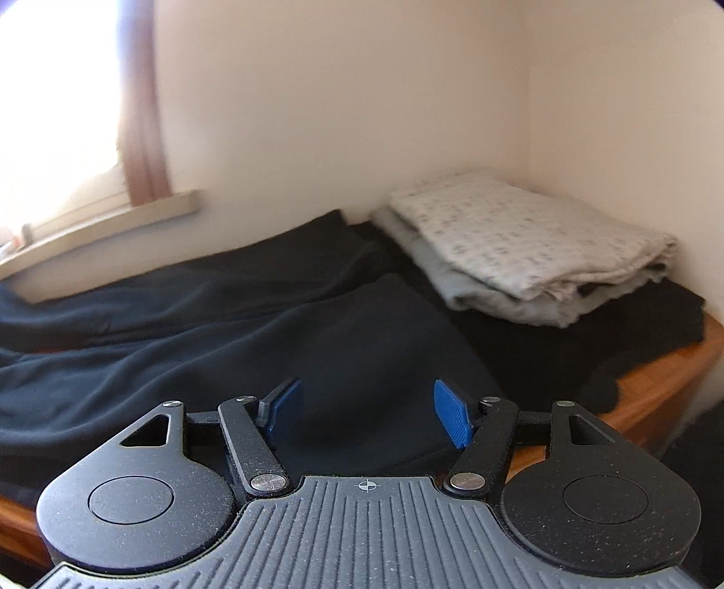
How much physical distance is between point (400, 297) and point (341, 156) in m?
0.287

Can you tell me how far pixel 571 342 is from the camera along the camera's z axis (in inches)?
8.62

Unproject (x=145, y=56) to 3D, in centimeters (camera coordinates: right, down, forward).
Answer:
(-31.4, -34.6, 29.2)

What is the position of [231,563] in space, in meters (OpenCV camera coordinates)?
(-0.021, 0.038, 0.036)

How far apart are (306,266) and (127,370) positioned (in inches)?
8.63

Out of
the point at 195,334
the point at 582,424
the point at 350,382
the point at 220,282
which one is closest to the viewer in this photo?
the point at 582,424

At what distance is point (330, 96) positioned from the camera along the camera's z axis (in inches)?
16.18

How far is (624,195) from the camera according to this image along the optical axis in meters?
0.343

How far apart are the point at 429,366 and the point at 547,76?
510mm

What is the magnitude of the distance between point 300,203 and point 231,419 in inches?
17.55

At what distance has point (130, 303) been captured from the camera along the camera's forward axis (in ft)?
1.051

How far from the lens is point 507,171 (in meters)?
0.526

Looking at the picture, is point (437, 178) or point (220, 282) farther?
point (437, 178)

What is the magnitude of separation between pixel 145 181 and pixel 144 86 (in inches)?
5.63

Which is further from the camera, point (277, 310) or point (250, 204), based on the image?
point (250, 204)

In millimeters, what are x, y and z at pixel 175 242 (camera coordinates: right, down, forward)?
(-306, -99, 458)

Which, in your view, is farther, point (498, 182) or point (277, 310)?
point (498, 182)

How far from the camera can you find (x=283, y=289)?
1.101 feet

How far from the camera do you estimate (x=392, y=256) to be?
35.7 centimetres

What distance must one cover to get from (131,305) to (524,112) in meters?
0.655

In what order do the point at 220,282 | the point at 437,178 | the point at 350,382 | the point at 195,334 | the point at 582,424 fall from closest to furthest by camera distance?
1. the point at 582,424
2. the point at 350,382
3. the point at 195,334
4. the point at 220,282
5. the point at 437,178

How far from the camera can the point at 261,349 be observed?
0.775 ft

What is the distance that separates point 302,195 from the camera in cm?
47.1
